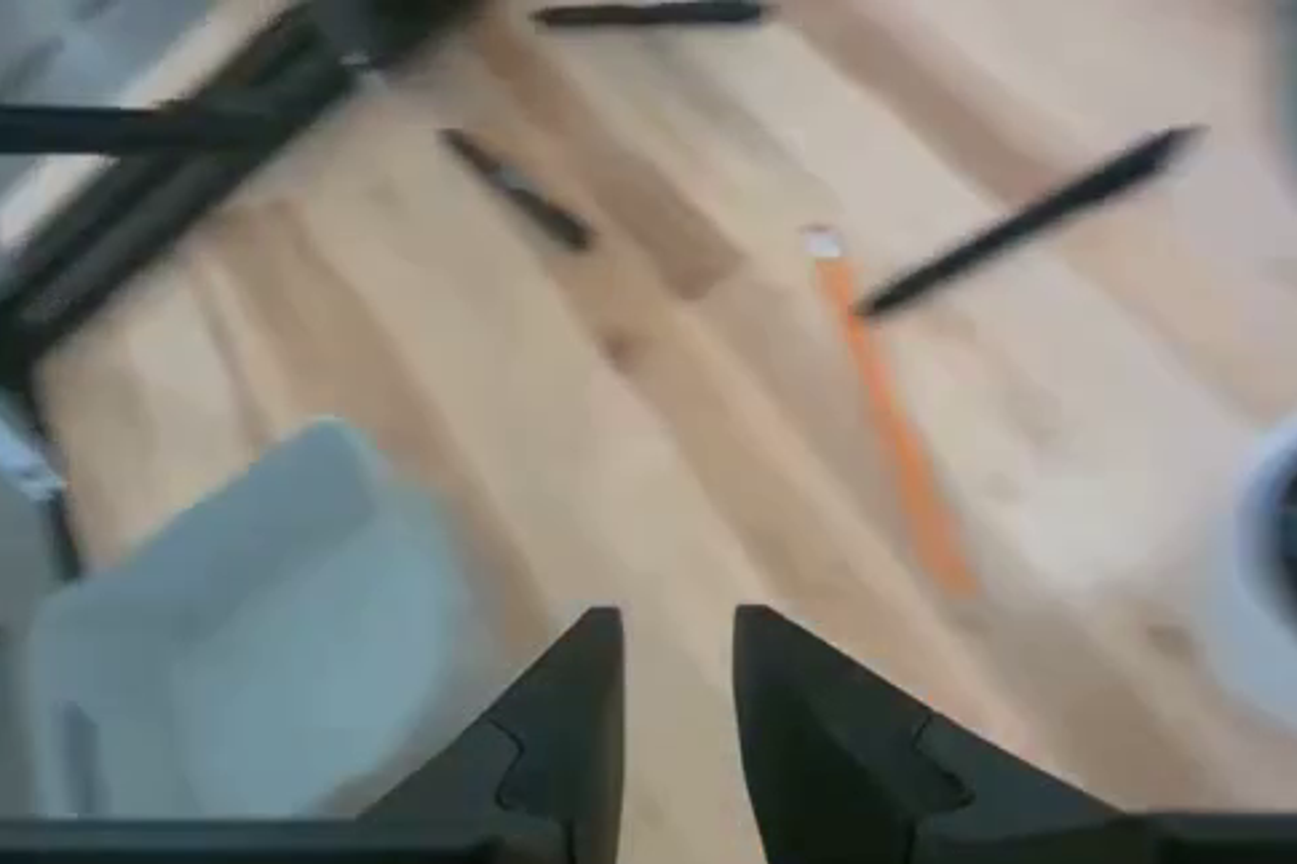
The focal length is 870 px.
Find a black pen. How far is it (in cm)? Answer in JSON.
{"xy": [1129, 172], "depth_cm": 35.4}
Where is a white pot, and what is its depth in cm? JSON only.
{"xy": [1276, 664], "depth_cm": 28.9}
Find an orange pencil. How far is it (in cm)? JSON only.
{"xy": [931, 533], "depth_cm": 34.3}
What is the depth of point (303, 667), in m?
0.43
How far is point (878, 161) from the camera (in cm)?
40.4
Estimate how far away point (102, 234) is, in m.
0.59
